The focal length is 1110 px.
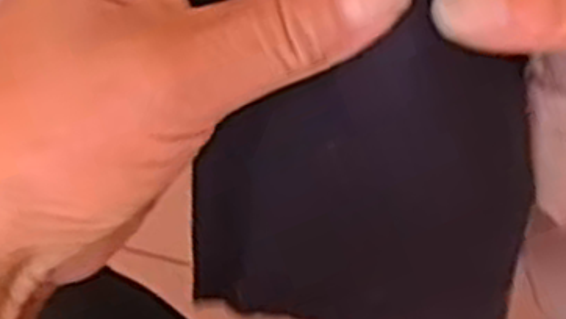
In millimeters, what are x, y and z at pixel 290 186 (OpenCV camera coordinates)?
(2, 7, 269)

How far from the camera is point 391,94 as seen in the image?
255mm

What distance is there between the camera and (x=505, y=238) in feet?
0.870

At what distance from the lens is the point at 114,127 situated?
236mm

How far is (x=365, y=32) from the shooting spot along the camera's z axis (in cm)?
24.6

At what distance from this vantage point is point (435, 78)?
0.253 metres

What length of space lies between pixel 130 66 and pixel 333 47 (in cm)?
4.5

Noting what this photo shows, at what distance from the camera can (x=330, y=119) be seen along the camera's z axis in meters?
0.259

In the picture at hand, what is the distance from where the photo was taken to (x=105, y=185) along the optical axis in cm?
24.0

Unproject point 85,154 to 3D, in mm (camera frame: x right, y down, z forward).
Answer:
(-41, -1, 237)

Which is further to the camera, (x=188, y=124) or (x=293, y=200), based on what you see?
(x=293, y=200)

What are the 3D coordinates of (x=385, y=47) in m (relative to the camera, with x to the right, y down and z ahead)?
(0.023, -0.025, 0.250)

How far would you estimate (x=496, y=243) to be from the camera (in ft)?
0.870

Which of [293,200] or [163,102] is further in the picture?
[293,200]

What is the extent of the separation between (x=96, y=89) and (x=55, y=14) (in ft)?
0.061

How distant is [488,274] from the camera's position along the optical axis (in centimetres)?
27.0

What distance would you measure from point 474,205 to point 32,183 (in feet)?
0.330

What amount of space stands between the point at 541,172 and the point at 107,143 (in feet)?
0.341

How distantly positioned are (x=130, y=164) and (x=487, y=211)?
85mm

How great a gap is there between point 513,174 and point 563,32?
0.038 metres

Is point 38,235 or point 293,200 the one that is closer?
point 38,235
